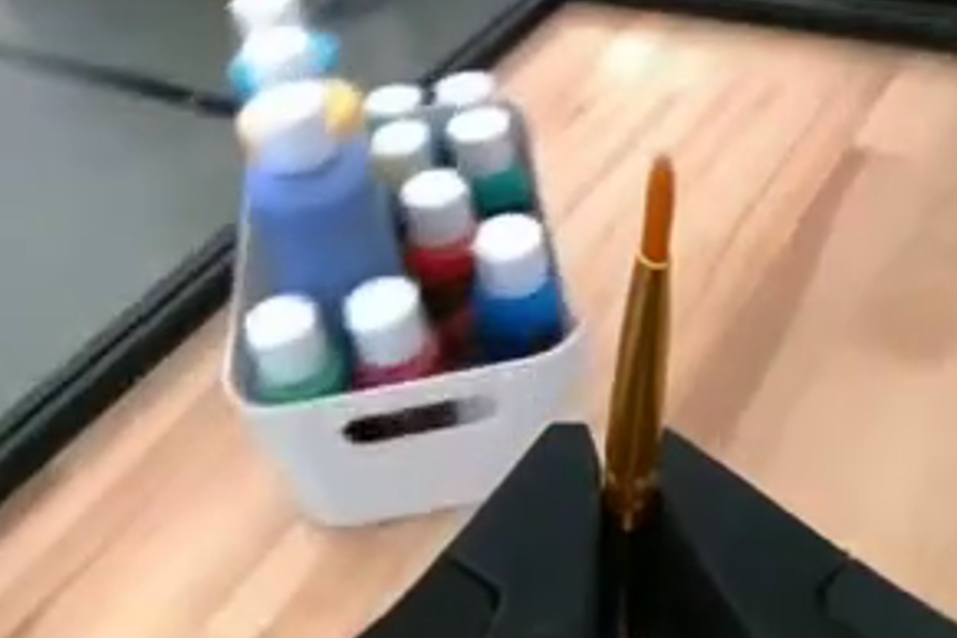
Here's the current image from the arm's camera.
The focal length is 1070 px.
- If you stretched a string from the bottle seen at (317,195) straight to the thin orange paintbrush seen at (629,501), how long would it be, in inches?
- roughly 11.9 in
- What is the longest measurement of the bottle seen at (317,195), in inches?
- roughly 3.1 in
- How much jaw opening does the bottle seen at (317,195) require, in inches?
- roughly 1.8 in
